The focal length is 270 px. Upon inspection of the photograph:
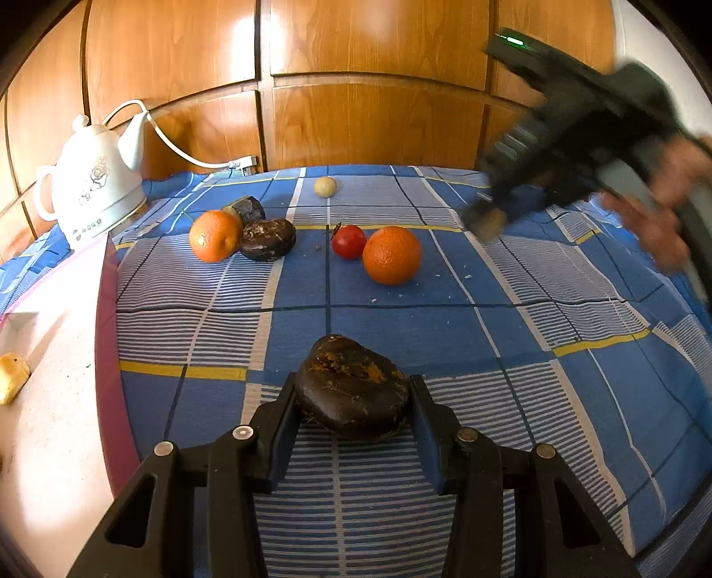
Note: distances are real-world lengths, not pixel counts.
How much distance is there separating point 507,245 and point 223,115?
0.455 m

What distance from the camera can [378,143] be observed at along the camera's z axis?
39.8 cm

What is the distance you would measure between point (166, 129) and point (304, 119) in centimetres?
25.1

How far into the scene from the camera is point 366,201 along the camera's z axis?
28.9cm

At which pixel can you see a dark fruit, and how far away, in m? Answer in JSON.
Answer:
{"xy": [354, 391], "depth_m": 0.093}

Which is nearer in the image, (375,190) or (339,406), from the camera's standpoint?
(339,406)

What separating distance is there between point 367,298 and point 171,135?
0.467m

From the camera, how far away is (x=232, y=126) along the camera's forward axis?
0.342 metres

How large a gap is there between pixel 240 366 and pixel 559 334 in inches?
7.98

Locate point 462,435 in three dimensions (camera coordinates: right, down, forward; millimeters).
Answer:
(32, 37, 70)

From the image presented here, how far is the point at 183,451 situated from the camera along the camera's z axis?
0.208 ft

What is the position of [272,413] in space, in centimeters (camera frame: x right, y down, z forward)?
(-2.7, 3.4, 8.3)

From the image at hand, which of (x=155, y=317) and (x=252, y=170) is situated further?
(x=252, y=170)

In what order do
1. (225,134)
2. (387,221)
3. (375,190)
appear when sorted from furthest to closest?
(225,134)
(375,190)
(387,221)

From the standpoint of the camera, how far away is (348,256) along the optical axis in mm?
200

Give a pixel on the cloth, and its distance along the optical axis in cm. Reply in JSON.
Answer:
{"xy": [445, 320], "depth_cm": 16.0}

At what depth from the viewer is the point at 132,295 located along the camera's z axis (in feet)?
0.531

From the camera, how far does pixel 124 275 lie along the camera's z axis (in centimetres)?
17.9

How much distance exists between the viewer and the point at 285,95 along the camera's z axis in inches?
12.73
